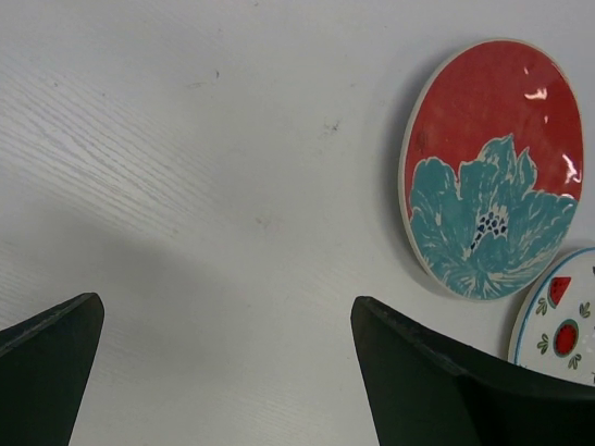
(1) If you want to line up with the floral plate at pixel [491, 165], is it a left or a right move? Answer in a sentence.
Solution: Pretty sure it's right.
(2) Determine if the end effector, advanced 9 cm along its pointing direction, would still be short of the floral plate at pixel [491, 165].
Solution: yes
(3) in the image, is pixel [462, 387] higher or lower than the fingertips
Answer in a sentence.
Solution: In the image, pixel [462, 387] appears lower than the fingertips.
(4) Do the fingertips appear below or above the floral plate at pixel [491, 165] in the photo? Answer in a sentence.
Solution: In the photo, the fingertips are below the floral plate at pixel [491, 165].
